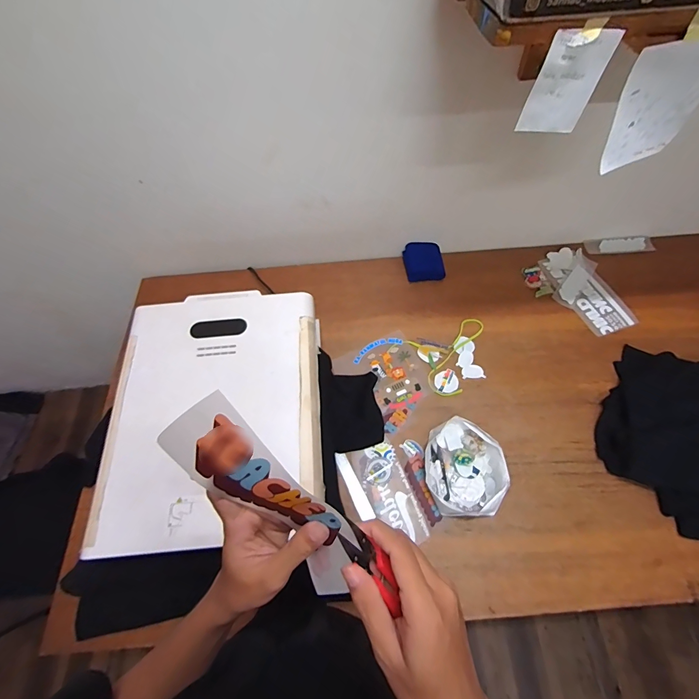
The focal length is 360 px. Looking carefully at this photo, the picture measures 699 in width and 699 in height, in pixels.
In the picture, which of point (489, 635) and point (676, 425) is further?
point (489, 635)

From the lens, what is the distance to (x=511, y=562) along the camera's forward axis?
2.328 feet

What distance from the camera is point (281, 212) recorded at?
3.172ft

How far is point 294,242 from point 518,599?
3.270 feet

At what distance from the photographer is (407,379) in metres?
0.903

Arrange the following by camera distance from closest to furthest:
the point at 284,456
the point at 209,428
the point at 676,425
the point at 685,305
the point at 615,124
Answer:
the point at 209,428
the point at 615,124
the point at 284,456
the point at 676,425
the point at 685,305

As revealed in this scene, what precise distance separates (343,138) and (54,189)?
912 mm

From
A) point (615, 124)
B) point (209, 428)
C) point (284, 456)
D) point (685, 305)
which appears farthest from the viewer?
point (685, 305)

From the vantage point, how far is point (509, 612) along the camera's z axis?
2.203 ft

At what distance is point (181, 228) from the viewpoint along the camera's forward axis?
3.309 ft

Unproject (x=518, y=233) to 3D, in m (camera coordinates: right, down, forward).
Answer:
(0.501, -0.343, 1.058)

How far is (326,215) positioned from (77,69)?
0.573m

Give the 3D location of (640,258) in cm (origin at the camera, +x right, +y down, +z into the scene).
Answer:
(87.9, -27.6, 108.2)

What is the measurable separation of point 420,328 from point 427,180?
1.290ft

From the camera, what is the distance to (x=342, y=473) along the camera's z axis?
0.799 meters

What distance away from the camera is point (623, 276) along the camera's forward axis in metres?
1.042

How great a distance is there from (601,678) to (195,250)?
6.282 feet

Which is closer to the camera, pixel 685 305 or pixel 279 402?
pixel 279 402

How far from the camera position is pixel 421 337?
969 millimetres

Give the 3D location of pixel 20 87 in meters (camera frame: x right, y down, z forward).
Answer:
(-0.787, -0.625, 0.856)

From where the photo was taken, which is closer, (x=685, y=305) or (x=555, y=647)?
(x=685, y=305)

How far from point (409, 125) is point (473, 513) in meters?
0.889

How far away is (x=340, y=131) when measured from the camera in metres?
0.859
